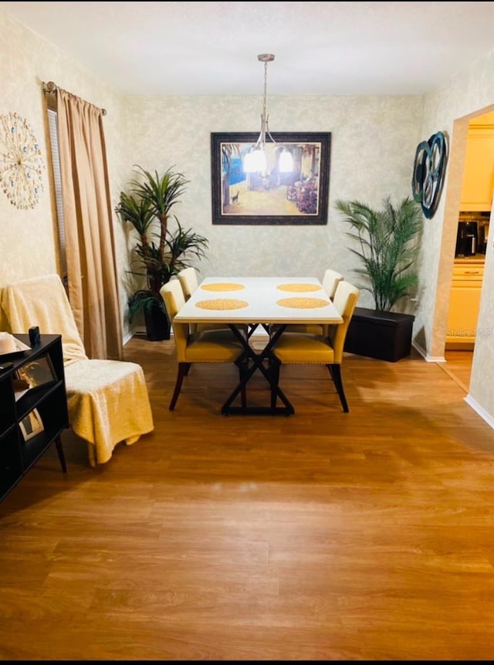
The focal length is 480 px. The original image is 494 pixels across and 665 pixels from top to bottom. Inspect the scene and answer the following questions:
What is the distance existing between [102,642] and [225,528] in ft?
2.26

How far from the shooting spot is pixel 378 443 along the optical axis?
9.45 feet

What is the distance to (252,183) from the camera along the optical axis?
4855 millimetres

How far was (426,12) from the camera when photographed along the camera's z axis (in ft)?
7.80

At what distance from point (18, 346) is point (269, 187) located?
3320 millimetres

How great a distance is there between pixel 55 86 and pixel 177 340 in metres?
1.84

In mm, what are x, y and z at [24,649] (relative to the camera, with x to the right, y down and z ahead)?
(-728, 1038, 1554)

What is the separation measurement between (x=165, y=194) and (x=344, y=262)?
196cm

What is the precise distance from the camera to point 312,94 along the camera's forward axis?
4590mm

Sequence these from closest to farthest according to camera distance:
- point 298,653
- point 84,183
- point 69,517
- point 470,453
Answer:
point 298,653 → point 69,517 → point 470,453 → point 84,183

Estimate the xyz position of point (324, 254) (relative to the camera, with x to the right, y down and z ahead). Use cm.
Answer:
(81, -82, 499)

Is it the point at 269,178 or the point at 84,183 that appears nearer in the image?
the point at 84,183

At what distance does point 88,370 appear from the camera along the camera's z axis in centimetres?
279

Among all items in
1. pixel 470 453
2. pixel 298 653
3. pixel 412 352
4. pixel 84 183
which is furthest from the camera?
pixel 412 352

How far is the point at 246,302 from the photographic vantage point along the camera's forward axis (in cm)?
338

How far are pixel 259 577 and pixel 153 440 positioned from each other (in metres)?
1.26

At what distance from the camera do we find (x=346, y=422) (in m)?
3.14

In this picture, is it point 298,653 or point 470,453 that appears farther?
point 470,453

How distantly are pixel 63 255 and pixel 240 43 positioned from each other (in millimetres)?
1847

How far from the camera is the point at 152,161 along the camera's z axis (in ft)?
16.0

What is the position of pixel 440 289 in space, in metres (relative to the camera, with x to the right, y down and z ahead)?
(1.71, -0.38, 4.21)

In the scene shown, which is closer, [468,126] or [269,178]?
[468,126]

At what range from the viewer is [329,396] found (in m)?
3.56
